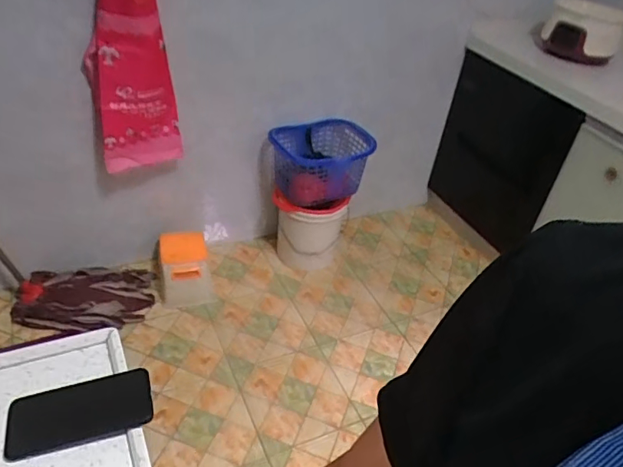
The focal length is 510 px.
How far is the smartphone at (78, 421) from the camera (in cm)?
58.1
